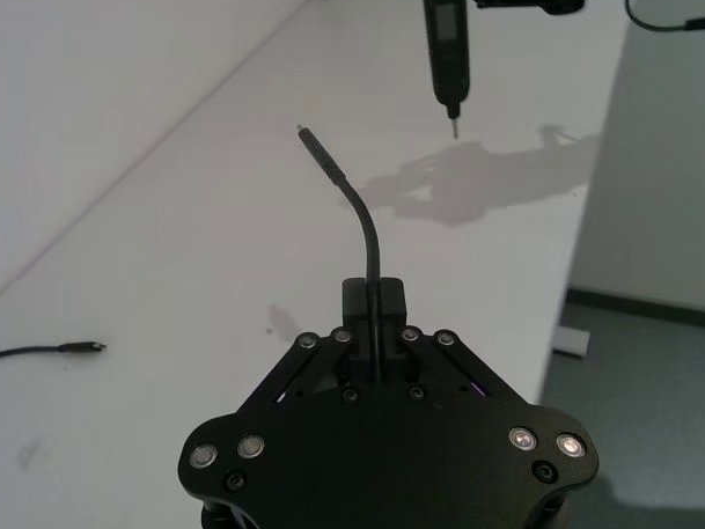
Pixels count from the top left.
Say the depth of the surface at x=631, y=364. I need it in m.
Close to 1.028 meters.
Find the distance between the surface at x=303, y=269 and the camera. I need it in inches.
Around 14.4 inches.
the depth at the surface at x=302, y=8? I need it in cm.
It's roughly 82.5 centimeters from the lens.
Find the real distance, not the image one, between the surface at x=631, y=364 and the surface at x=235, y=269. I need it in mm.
1003 millimeters
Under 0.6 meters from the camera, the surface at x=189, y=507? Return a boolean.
True
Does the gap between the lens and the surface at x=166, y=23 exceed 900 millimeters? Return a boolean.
False
